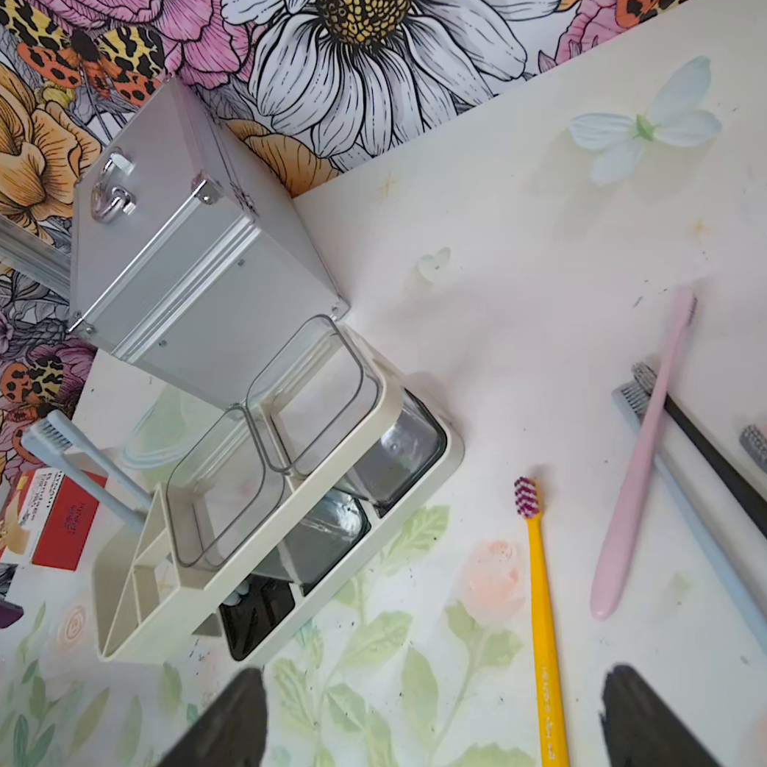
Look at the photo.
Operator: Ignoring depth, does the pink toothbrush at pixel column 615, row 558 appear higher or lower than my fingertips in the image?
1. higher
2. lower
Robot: 1
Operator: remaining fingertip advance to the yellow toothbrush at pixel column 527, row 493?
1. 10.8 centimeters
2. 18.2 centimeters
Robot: 2
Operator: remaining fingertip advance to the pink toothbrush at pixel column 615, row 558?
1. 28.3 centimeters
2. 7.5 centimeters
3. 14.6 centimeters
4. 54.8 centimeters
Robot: 3
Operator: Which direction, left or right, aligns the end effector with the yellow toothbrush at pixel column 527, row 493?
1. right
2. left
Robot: 1
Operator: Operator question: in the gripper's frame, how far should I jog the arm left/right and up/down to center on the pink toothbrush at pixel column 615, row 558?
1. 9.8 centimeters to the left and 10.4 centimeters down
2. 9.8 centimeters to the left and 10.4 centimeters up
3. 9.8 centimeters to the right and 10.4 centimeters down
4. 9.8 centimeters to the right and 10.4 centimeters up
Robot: 3
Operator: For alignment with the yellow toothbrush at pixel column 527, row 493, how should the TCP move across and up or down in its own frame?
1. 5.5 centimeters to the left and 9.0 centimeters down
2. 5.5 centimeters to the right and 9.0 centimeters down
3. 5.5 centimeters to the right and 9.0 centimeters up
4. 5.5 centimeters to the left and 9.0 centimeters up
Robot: 2
